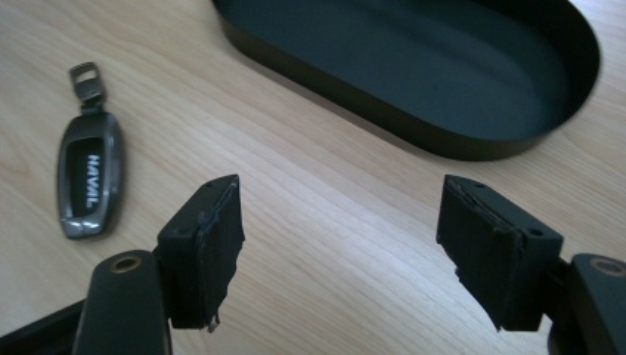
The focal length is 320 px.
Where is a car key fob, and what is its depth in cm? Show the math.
Location: (90, 166)
Edges: (59, 150), (123, 150)
Apparent size = 123 - 59 = 64 px
Actual size ≈ 4.0 cm
Distance = focal length × actual size / apparent size = 320 × 4.0 / 64 = 20.0 cm
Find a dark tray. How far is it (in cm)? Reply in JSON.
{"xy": [465, 73], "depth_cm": 24.2}
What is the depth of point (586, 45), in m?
0.222
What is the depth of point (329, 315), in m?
0.181
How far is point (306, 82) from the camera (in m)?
0.238
